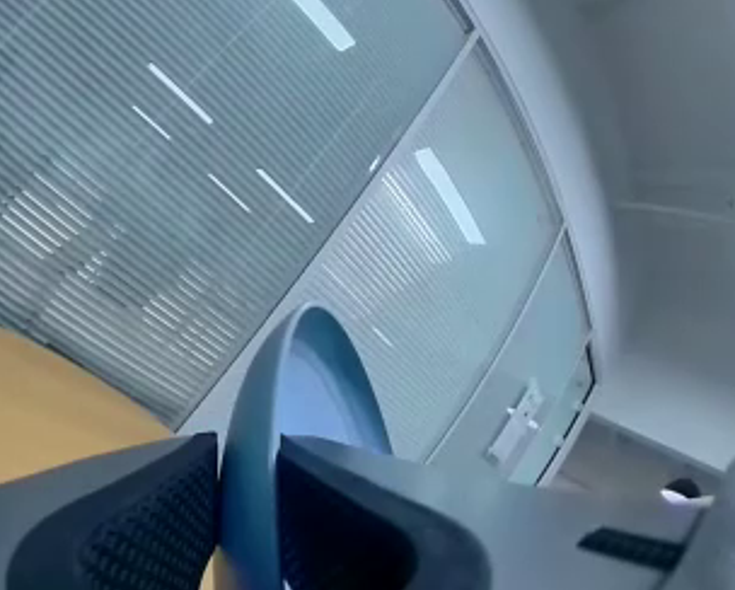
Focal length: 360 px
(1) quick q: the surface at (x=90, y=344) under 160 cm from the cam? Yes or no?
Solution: Yes
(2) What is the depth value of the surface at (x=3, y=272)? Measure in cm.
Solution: 49.2 cm
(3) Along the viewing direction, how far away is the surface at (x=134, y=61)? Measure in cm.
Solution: 56.2 cm
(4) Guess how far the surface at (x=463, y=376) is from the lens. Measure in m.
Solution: 1.572 m
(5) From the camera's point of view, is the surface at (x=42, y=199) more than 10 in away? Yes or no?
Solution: Yes
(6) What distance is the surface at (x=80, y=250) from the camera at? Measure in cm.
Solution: 59.4 cm
